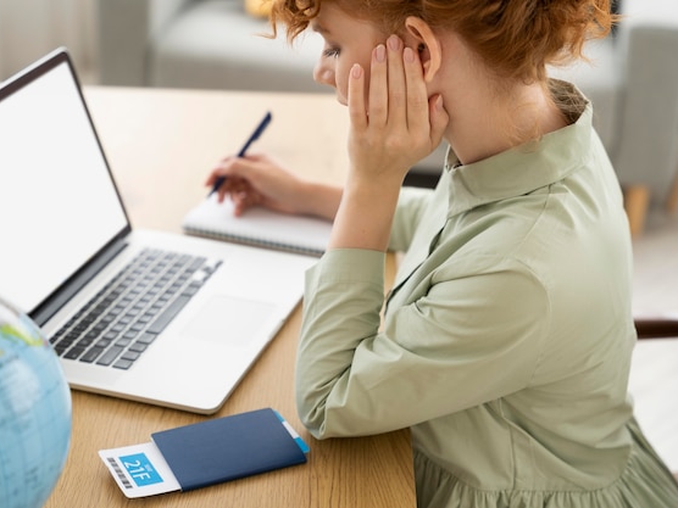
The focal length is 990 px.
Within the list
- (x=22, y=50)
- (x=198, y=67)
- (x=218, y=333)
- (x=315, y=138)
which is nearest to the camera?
(x=218, y=333)

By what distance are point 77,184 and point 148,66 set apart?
5.58ft

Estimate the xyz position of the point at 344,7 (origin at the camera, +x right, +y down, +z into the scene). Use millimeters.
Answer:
(5, -246, 989)

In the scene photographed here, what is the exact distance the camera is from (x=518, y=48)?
3.15 ft

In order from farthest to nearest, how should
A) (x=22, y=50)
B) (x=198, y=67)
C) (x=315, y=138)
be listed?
(x=22, y=50)
(x=198, y=67)
(x=315, y=138)

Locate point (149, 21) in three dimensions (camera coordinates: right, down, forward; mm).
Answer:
(-546, -670, 2850)

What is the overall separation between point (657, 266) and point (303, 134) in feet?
4.95

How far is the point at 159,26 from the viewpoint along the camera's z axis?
9.62 ft

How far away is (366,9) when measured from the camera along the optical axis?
3.22 feet

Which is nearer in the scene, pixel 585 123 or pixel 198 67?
pixel 585 123

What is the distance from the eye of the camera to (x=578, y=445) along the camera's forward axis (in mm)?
1113

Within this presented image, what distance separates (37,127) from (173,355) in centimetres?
34

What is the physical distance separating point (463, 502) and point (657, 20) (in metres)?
1.98

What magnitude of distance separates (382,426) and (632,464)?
0.38 metres

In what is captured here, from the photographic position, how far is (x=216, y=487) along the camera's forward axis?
945mm

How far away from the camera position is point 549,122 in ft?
3.55

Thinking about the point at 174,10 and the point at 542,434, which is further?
the point at 174,10

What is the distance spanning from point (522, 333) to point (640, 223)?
7.16 ft

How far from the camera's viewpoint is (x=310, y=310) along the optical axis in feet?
3.52

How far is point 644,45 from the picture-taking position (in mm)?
2678

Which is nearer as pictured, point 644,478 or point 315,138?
point 644,478

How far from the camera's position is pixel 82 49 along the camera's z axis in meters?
3.71

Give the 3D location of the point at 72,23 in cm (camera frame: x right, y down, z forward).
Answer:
(-98, -85, 364)
